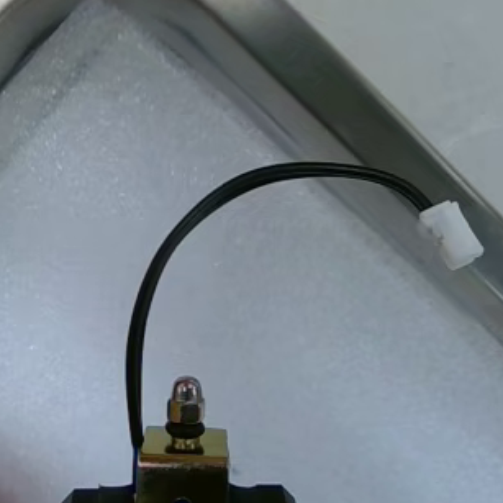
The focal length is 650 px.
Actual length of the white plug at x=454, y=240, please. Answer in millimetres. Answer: 13 millimeters
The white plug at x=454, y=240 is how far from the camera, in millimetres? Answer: 124 millimeters
